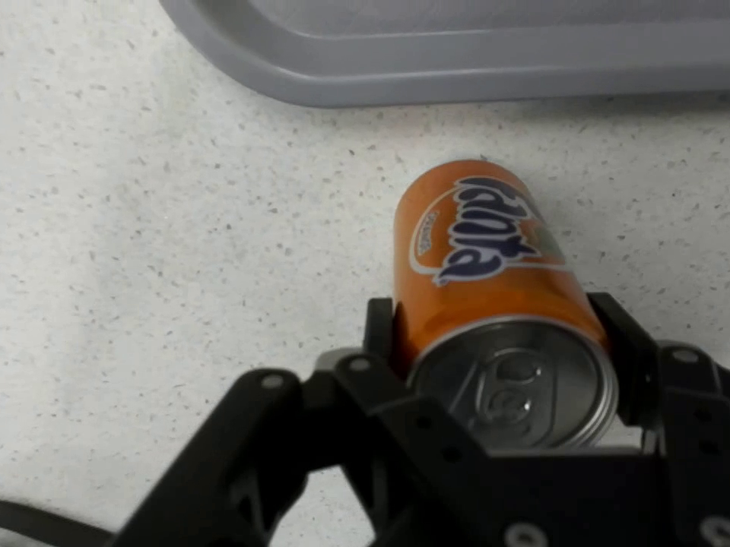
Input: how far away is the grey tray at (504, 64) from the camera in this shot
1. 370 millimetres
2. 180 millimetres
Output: 2
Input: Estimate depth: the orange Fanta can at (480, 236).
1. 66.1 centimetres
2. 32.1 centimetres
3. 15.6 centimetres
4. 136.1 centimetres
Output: 3
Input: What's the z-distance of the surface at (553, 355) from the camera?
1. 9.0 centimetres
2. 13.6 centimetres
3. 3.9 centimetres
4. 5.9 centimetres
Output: 2
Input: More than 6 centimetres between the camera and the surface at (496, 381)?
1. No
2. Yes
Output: 2
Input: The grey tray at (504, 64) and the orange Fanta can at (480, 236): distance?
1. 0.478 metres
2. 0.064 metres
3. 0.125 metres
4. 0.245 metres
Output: 2
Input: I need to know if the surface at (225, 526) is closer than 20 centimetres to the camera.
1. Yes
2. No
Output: 1
